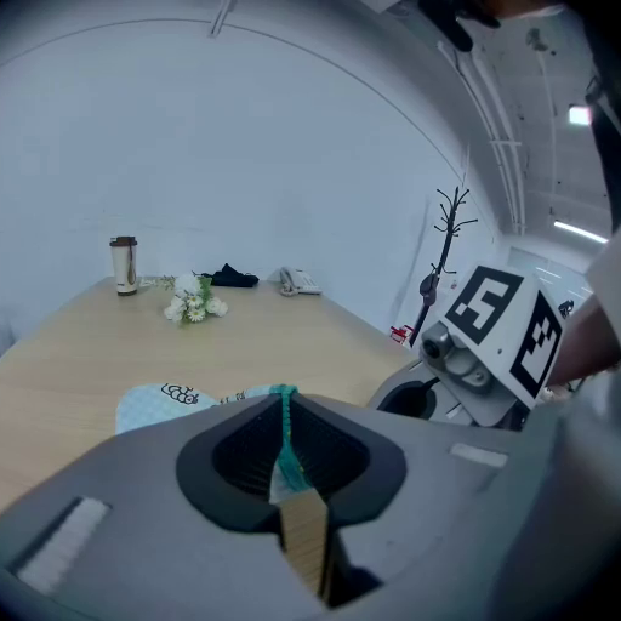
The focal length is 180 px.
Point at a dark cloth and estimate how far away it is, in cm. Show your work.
Pixel: (232, 277)
Edges: (209, 274), (257, 277)
Size in pixels = sqrt((257 - 209)^2 + (277 - 274)^2) = 48 px
Real size ≈ 23.0 cm
Distance from the camera = focal length * real size / size in pixels = 180 * 23.0 / 48 = 86.2 cm
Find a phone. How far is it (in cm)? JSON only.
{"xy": [297, 281], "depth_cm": 83.7}
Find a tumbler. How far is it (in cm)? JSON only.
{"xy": [123, 265], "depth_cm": 44.2}
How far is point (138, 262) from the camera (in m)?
0.676
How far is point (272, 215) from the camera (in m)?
0.848
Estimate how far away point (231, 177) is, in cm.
70.6
